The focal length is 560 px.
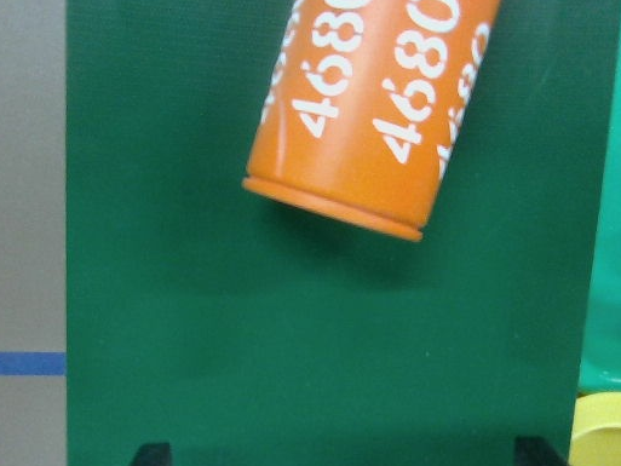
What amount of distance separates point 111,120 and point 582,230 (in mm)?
134

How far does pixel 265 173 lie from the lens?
0.129 m

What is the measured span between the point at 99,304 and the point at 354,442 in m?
0.084

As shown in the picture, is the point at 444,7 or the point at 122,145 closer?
the point at 444,7

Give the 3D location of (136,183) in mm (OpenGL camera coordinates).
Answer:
(-48, 14, -153)

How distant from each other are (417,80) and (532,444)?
0.299ft

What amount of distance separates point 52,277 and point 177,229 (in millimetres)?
97

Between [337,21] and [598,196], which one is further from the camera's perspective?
[598,196]

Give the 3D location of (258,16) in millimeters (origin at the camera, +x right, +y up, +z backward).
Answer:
(-14, 57, -151)

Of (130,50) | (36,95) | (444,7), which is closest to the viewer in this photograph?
(444,7)

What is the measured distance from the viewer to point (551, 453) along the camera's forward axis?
0.133m

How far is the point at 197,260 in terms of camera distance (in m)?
0.157

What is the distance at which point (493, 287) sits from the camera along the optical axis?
16.2 centimetres

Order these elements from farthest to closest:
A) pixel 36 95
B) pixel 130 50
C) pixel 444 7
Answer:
pixel 36 95, pixel 130 50, pixel 444 7

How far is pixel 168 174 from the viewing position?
15.4 centimetres

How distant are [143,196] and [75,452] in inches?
3.02

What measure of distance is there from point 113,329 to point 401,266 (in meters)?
0.083

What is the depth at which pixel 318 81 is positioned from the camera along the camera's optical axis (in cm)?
12.4

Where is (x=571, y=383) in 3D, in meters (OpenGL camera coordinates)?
(0.077, -0.044, -0.166)

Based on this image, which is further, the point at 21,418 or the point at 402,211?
the point at 21,418

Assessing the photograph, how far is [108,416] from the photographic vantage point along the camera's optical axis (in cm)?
15.9

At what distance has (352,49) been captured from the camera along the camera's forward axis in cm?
12.1

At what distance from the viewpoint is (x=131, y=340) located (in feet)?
0.516
